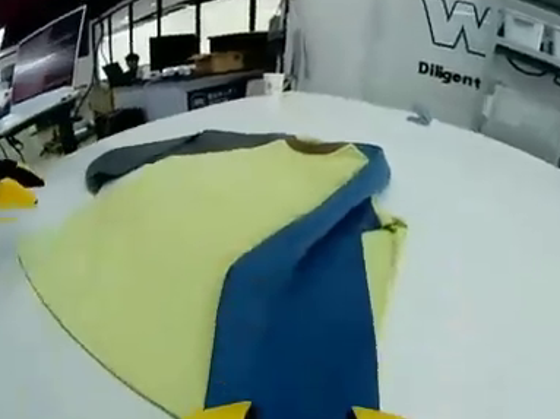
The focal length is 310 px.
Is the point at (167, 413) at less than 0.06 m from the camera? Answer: No
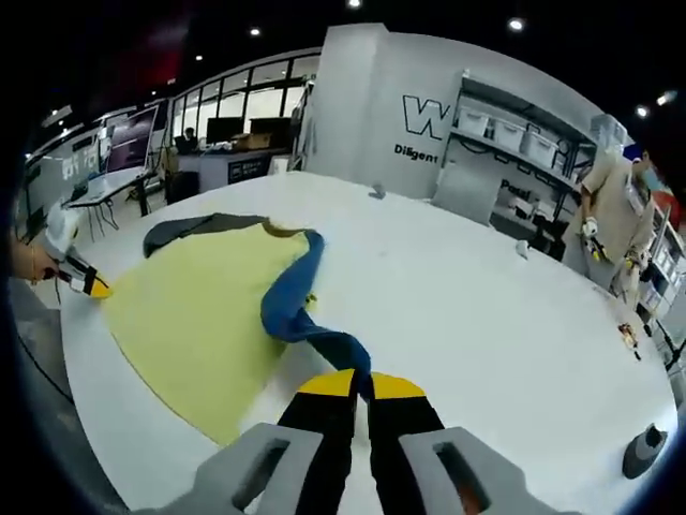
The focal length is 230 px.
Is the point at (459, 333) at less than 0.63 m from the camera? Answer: Yes
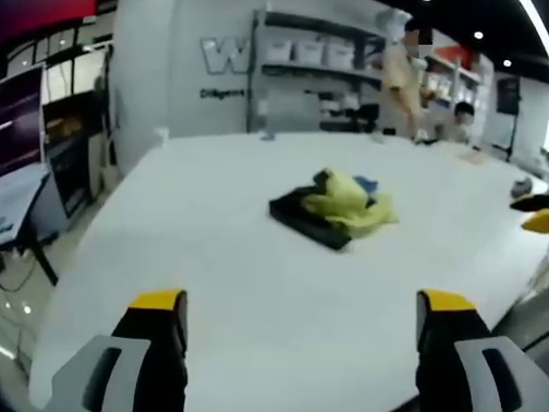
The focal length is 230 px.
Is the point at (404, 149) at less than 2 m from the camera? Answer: Yes
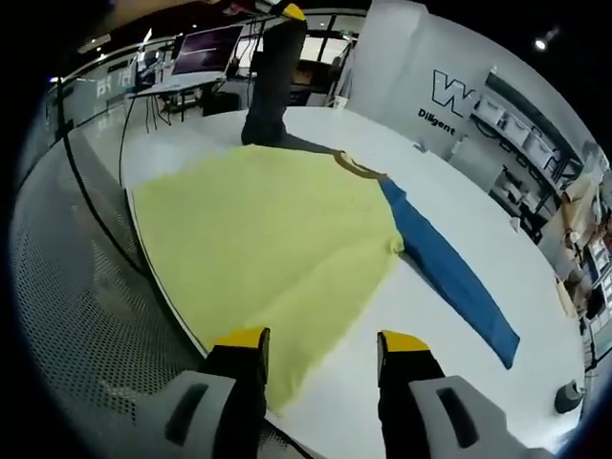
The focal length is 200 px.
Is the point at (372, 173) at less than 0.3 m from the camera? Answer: No
